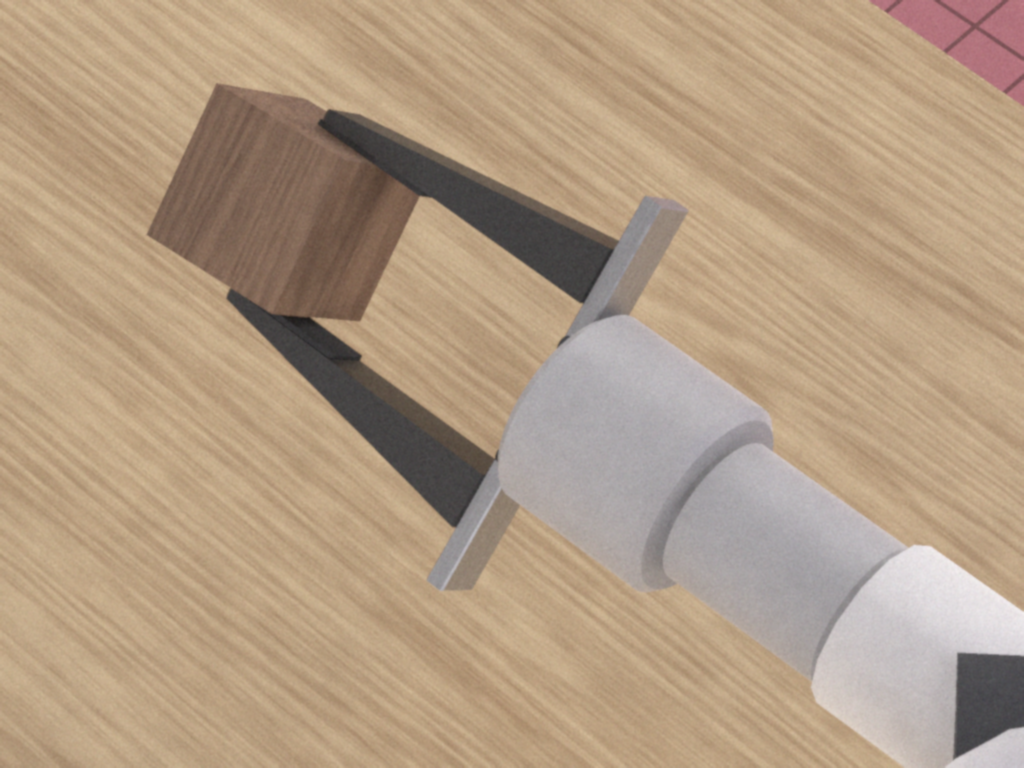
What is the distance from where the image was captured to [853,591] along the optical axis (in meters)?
1.058

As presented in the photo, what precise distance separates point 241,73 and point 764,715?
28.5 cm

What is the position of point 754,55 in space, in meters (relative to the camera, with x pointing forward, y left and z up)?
(1.312, -0.076, 0.102)

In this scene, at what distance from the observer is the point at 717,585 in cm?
107.7

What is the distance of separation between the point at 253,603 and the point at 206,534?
0.092ft

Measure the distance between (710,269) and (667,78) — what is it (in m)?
0.076

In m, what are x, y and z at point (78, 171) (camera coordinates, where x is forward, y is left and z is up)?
(1.295, 0.133, 0.065)

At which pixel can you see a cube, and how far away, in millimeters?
[282,207], 1137 millimeters

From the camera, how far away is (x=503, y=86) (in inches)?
51.52

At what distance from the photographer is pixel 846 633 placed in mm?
1053

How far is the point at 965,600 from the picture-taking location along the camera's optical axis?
105.3cm

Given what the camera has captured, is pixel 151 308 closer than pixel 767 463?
No

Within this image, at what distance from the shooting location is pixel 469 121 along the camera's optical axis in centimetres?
130.1

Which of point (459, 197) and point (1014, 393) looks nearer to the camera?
point (459, 197)

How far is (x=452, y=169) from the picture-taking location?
113.0 centimetres

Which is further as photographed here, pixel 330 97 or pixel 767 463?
pixel 330 97

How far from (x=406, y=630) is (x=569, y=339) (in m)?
0.131

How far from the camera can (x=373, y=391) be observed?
1.140 m
